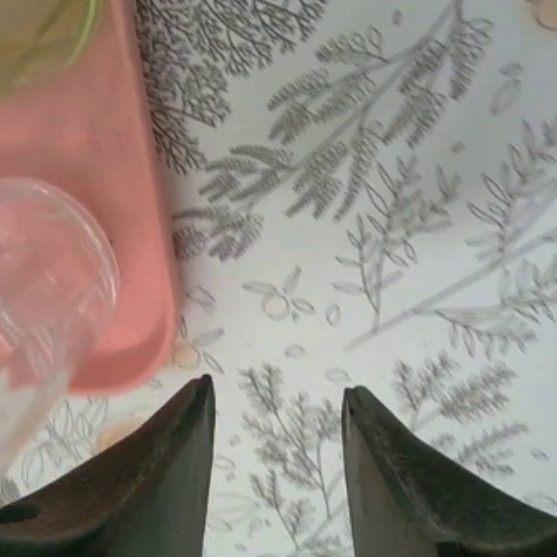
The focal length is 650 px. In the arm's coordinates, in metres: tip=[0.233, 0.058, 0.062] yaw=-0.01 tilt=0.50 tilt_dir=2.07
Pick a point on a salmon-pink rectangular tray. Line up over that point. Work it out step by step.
Salmon-pink rectangular tray: pixel (77, 133)
Where the gripper would land: (324, 307)
Gap right in the image ≈ -0.072 m
Gap up in the image ≈ 0.049 m
Image right, in the arm's axes = (cos(yaw), sin(yaw)) = (cos(-0.01), sin(-0.01)) = (1.000, -0.010)
Image up, in the arm's axes = (-sin(yaw), cos(yaw)) = (0.010, 1.000)
Move = gap right × image right + gap up × image up = -0.072 × (1.000, -0.010) + 0.049 × (0.010, 1.000) = (-0.072, 0.050) m
Target = tip + move = (0.233, 0.058) + (-0.072, 0.050) = (0.161, 0.108) m
Distance to move = √((-0.072)² + 0.050²) = 0.088 m
Lined up before moving (within 0.02 m)? 0.088 ≥ 0.02, so no
